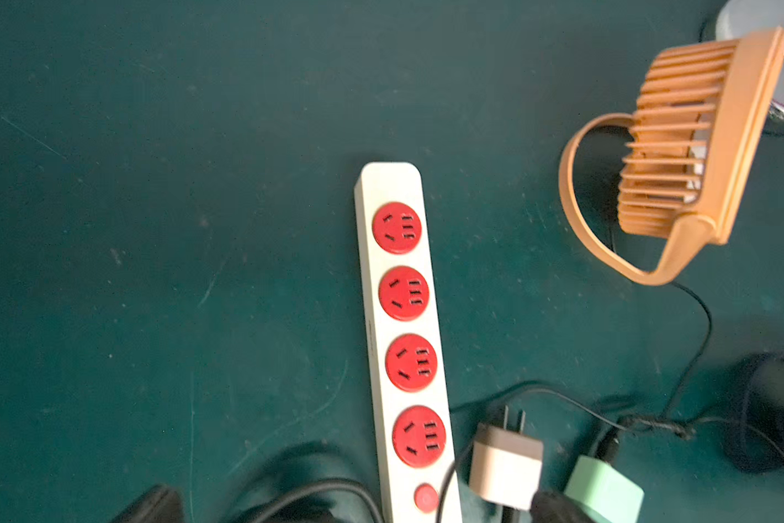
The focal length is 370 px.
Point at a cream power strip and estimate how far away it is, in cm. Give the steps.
Position in the image: (412, 416)
Edges: (370, 362), (442, 355)
Span in the image = √((442 − 370)² + (362 − 355)²) = 72 px
Actual span ≈ 4.9 cm
Depth = focal length × actual span / span in the image = 370 × 4.9 / 72 = 25.2 cm
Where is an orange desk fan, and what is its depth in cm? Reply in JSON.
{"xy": [695, 124], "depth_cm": 22.6}
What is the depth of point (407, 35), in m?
0.326
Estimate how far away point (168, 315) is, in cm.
25.5
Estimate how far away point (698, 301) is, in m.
0.326
